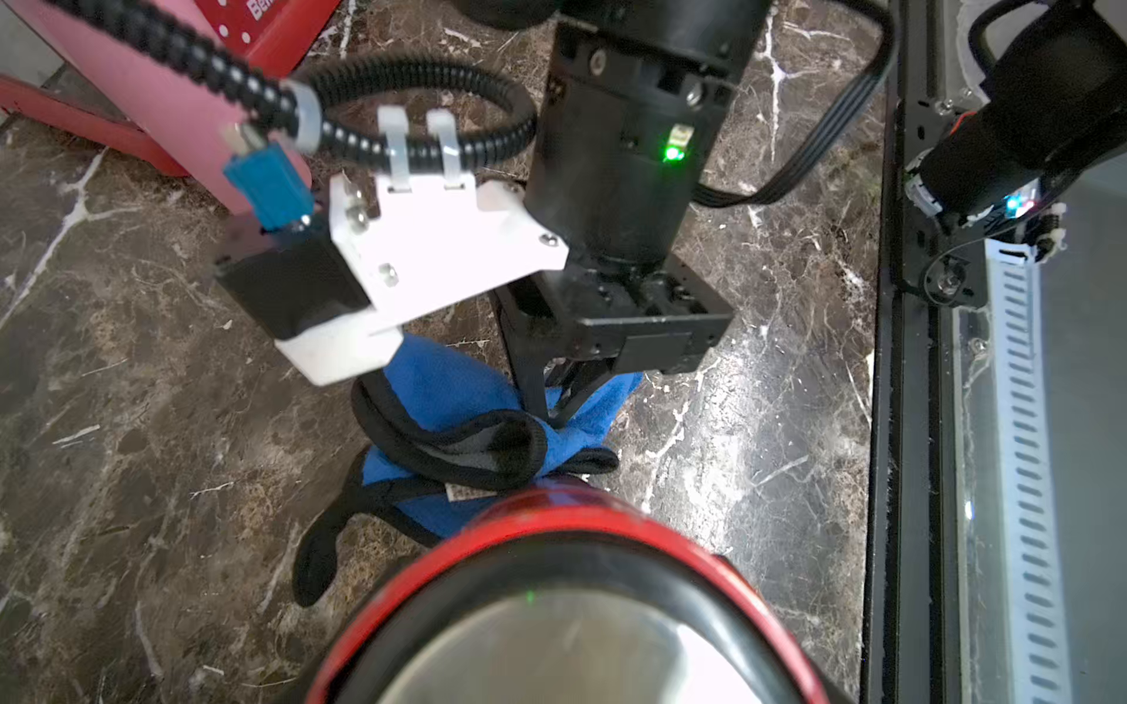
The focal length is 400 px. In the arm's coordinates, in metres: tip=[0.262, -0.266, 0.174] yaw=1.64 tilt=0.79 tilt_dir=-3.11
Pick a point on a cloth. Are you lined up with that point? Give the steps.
Cloth: pixel (451, 391)
Spot straight below the gripper: (551, 522)
Gap right in the picture: about -0.050 m
Gap up in the picture: about 0.062 m
Picture right, in the arm's axes = (cos(yaw), sin(yaw)) = (cos(1.64), sin(1.64)) = (-0.069, 0.998)
Picture up, in the arm's axes = (-sin(yaw), cos(yaw)) = (-0.998, -0.069)
Move = gap right * picture right + gap up * picture up = -0.050 * (-0.069, 0.998) + 0.062 * (-0.998, -0.069) = (-0.058, -0.054) m
Target = tip + move = (0.262, -0.266) + (-0.058, -0.054) = (0.204, -0.320) m
Length of the move = sqrt((-0.058)^2 + (-0.054)^2) = 0.079 m
Lined up (within 0.02 m)? 0.079 >= 0.02, so no
